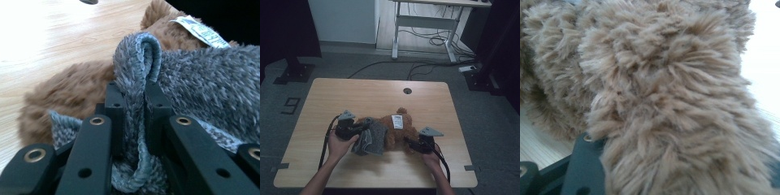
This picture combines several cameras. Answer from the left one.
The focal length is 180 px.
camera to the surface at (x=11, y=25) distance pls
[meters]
0.276 m

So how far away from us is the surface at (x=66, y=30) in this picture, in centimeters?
31.3 cm

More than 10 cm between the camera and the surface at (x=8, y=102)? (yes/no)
Yes

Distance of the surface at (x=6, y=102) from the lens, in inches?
7.8 in

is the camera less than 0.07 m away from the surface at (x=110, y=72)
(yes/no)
No

